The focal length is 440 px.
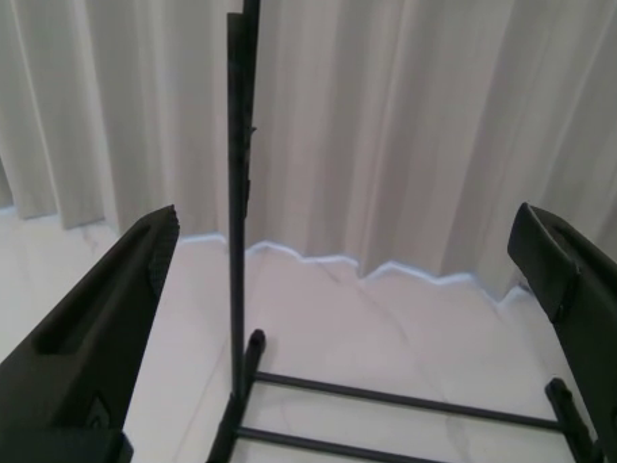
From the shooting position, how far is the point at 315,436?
0.882 metres

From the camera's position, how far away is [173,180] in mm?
1360

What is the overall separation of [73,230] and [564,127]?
1.455 m

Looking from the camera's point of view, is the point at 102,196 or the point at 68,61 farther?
the point at 102,196

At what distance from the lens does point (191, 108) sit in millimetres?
1253

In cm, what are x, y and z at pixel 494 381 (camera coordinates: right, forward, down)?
(44.9, 104.8, 36.1)

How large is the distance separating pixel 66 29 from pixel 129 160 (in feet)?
1.255

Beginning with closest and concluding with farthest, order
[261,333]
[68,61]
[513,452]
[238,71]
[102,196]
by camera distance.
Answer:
[238,71]
[513,452]
[261,333]
[68,61]
[102,196]

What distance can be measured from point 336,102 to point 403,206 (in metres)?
0.366

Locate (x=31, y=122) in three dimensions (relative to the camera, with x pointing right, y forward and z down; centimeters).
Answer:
(-82.6, 130.0, -32.6)

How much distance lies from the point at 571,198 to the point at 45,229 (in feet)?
5.179

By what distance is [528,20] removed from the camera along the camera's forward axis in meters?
1.011

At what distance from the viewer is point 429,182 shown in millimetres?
1251

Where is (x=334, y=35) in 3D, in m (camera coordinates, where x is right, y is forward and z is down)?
(0.067, 1.088, -0.488)

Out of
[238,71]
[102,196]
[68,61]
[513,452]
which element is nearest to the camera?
[238,71]

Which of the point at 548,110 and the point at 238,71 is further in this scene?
the point at 548,110

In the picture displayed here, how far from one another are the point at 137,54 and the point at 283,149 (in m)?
0.478

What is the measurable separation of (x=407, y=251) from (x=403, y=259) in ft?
0.107

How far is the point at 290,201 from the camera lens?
1.357m

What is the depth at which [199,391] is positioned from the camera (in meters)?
0.946

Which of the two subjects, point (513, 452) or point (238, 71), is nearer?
point (238, 71)

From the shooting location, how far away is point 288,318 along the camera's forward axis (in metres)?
1.177

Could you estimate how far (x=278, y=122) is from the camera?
125.3 centimetres
